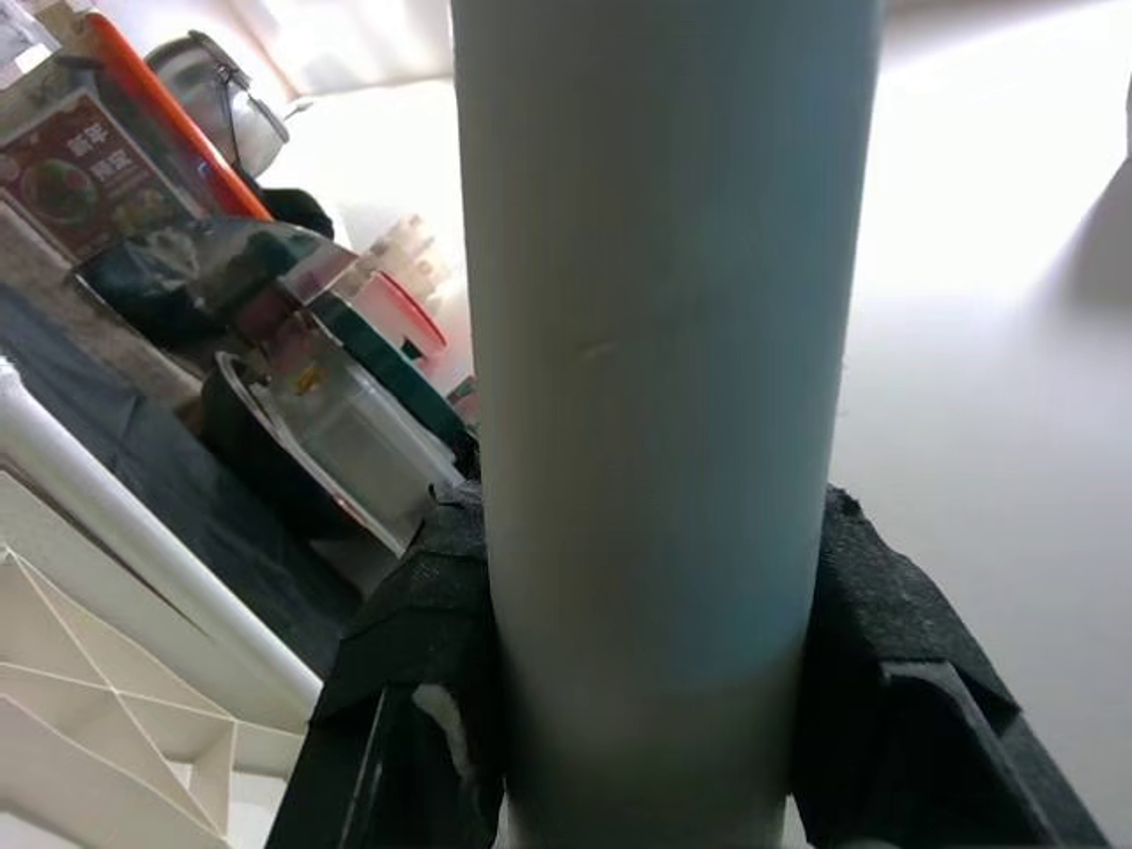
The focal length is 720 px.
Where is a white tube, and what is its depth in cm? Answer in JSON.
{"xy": [665, 149], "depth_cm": 5.2}
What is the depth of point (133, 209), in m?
1.025
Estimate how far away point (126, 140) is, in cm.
100.0
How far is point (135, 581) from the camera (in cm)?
44.9
